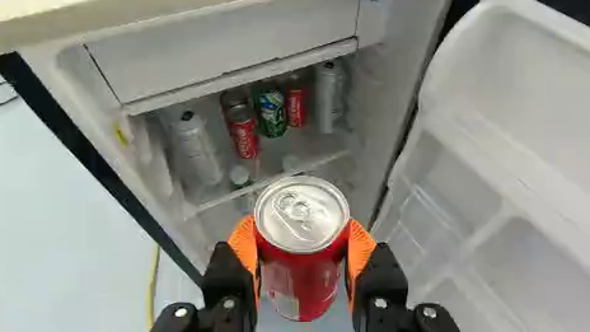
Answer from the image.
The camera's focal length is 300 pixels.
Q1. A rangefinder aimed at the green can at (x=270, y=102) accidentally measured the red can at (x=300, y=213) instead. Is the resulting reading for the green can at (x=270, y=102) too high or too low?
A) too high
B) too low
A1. B)

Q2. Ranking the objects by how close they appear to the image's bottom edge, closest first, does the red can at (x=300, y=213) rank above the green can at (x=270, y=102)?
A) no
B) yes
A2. B)

